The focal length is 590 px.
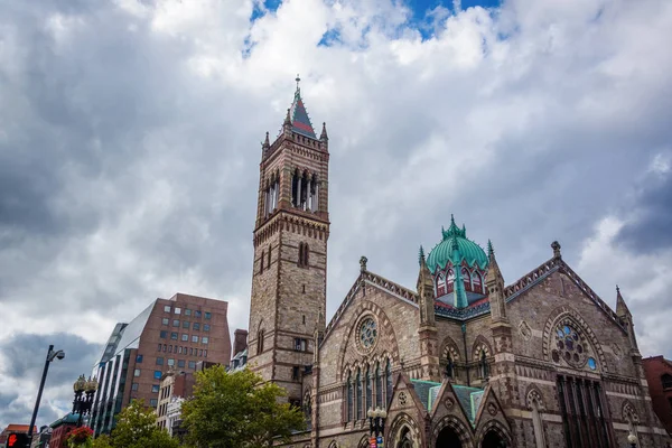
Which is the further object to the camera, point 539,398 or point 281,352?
point 281,352

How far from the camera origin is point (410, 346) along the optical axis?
134 ft

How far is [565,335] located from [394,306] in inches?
495

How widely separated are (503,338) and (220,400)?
1976 centimetres

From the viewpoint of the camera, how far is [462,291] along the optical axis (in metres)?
53.3

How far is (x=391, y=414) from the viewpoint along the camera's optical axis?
34.2 m

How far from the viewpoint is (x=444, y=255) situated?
57031mm

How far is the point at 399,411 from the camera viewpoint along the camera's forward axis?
33562 mm

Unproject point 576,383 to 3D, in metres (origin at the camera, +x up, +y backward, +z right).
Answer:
(-11.28, -41.75, 16.98)

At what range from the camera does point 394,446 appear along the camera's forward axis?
109 ft

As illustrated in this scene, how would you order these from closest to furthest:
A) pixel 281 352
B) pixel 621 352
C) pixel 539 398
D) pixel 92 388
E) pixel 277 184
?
pixel 92 388 < pixel 539 398 < pixel 621 352 < pixel 281 352 < pixel 277 184

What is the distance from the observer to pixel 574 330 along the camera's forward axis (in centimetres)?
4400

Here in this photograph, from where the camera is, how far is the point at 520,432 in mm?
36094

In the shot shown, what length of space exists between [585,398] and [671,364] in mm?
25922

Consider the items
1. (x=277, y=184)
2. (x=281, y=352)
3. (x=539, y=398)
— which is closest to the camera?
(x=539, y=398)

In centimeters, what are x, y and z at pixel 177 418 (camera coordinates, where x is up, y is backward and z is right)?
(-2513, -7638, -2049)

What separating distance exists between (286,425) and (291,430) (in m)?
5.78

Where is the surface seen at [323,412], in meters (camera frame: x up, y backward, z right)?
(-15.14, -47.38, -1.03)

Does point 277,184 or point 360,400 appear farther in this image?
point 277,184

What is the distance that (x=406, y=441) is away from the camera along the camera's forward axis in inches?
1313

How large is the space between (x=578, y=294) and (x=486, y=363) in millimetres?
11670

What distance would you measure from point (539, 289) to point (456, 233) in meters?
17.4
